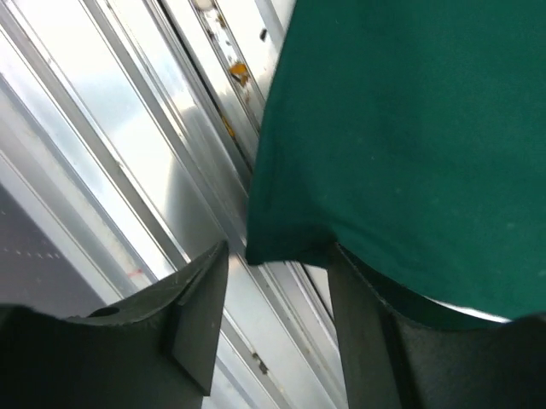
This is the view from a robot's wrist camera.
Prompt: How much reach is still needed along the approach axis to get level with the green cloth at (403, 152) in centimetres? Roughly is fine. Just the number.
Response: 3

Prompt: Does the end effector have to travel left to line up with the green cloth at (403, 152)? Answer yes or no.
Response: no

